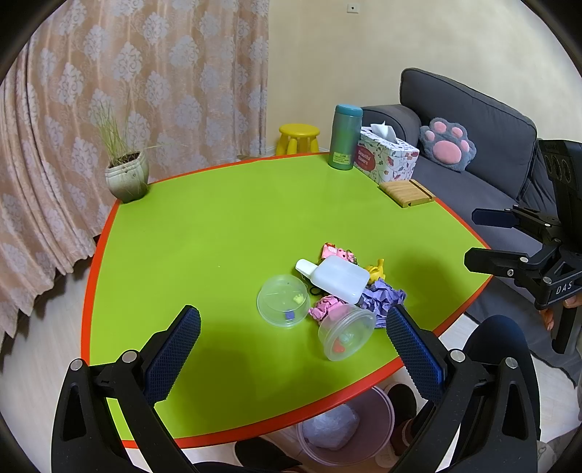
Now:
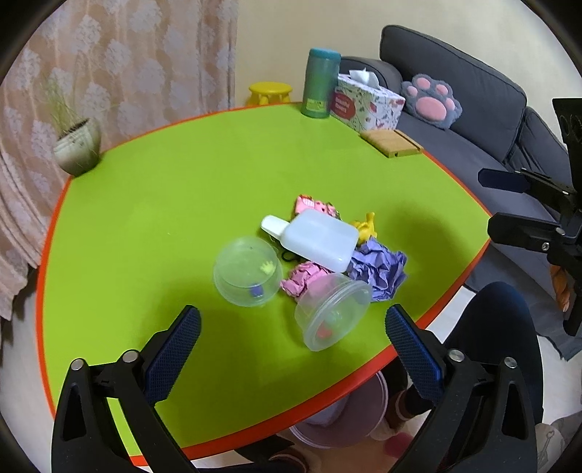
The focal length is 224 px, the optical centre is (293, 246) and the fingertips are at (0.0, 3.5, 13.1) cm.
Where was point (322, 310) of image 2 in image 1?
[337, 329]
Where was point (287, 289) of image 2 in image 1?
[313, 314]
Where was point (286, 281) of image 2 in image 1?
[313, 308]
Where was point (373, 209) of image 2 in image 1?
[384, 255]
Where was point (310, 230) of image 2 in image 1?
[332, 272]
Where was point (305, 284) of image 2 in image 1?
[327, 311]
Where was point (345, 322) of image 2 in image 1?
[356, 341]
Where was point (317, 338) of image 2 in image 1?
[334, 351]
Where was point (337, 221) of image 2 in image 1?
[354, 265]
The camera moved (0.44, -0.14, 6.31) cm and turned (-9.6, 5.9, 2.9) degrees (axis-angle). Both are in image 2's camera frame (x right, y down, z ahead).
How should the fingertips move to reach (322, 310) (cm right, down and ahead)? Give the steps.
Same point in image 1: (337, 329)
Lens distortion: too large to triangulate
Estimated depth ≈ 12.8 cm
Right of the camera = (x − centre x) × depth / focal length = (322 − 293) × 12.8 / 224 = 1.7 cm
Down from the camera = (y − centre y) × depth / focal length = (310 − 246) × 12.8 / 224 = 3.7 cm
Offset = (right, down, depth) − fingertips = (1.7, 3.7, 12.8) − (0.0, 3.5, 13.1) = (1.7, 0.2, -0.3) cm
Would closing now pinch that exact spot? yes
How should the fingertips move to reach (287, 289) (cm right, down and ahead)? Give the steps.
Same point in image 1: (313, 314)
Lens distortion: too large to triangulate
Estimated depth ≈ 16.4 cm
Right of the camera = (x − centre x) × depth / focal length = (287 − 293) × 16.4 / 224 = -0.4 cm
Down from the camera = (y − centre y) × depth / focal length = (289 − 246) × 16.4 / 224 = 3.1 cm
Offset = (right, down, depth) − fingertips = (-0.4, 3.1, 16.4) − (0.0, 3.5, 13.1) = (-0.4, -0.4, 3.3) cm
Would closing now pinch that exact spot? no
